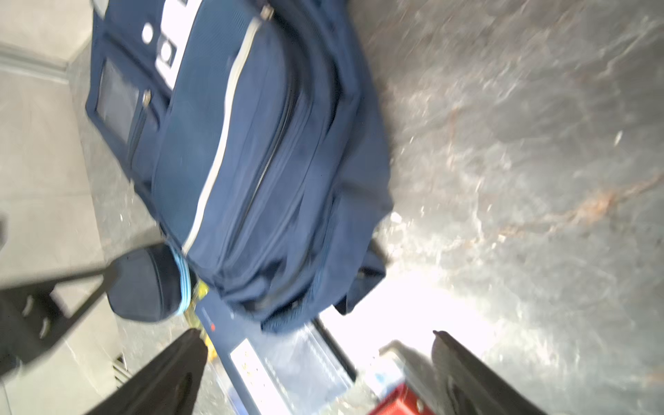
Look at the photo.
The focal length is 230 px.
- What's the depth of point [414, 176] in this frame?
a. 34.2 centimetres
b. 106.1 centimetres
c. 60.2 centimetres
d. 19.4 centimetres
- d
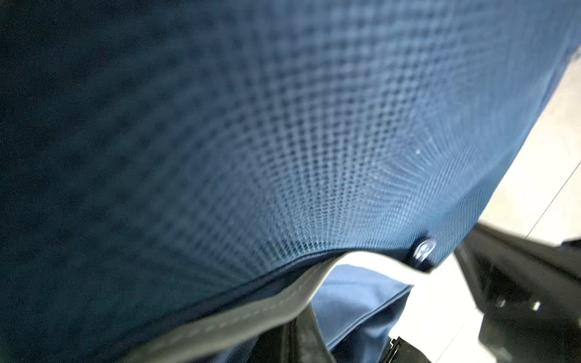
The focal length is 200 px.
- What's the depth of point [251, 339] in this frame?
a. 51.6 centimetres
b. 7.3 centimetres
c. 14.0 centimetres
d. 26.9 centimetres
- b
